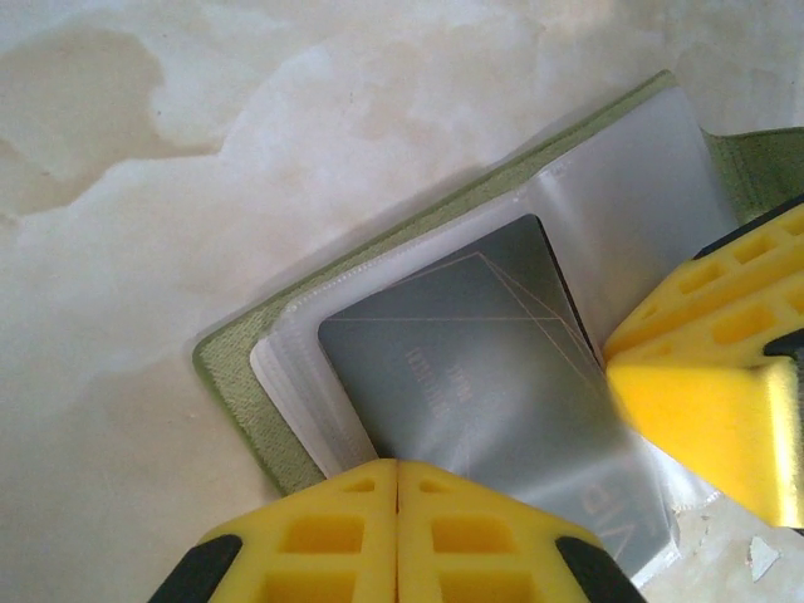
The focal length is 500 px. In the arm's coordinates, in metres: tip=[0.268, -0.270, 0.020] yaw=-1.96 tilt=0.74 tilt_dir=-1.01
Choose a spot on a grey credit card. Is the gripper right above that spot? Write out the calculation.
Grey credit card: pixel (465, 364)
Going straight down, the gripper lands at: (380, 478)
Offset right in the picture ≈ 0.015 m
Offset up in the picture ≈ 0.024 m
Picture right, in the arm's axes = (cos(yaw), sin(yaw)) = (cos(-1.96), sin(-1.96)) = (-0.379, -0.925)
Picture up, in the arm's axes = (-sin(yaw), cos(yaw)) = (0.925, -0.379)
Move = offset right · picture right + offset up · picture up = 0.015 · (-0.379, -0.925) + 0.024 · (0.925, -0.379) = (0.017, -0.023) m
Goal = tip + move = (0.268, -0.270) + (0.017, -0.023) = (0.285, -0.293) m
Distance to move = √(0.017² + (-0.023)²) = 0.029 m
Lined up (within 0.02 m)? 0.029 ≥ 0.02, so no
